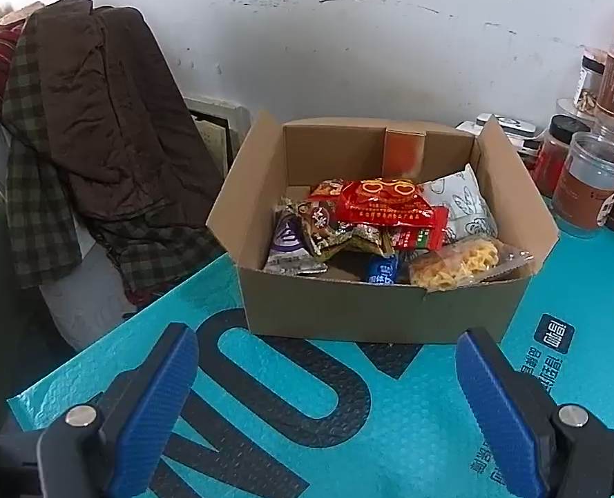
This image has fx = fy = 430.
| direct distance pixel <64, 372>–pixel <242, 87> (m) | 0.78 |
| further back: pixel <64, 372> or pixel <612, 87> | pixel <612, 87> |
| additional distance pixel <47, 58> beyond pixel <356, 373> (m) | 0.25 |
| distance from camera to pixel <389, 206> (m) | 0.38 |
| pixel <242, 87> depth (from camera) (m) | 0.92 |
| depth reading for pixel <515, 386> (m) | 0.09 |
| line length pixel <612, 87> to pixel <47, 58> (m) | 0.88 |
